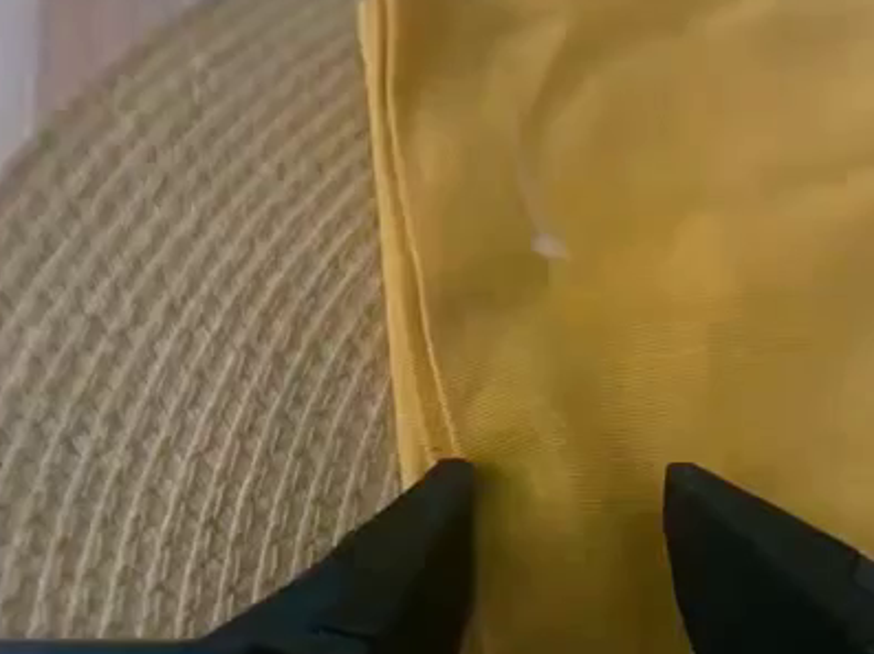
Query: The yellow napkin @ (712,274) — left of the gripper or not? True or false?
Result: false
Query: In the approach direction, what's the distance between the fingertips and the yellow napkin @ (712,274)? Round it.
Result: 0.03m
